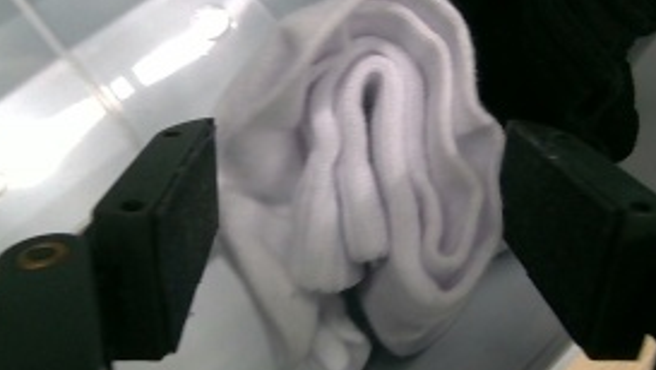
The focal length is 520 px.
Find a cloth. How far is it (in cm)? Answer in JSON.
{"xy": [361, 140], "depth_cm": 10.7}
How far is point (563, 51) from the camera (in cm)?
10.4
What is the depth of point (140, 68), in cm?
17.0
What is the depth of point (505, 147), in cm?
10.1
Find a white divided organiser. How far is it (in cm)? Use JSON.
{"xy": [54, 3], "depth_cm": 16.8}
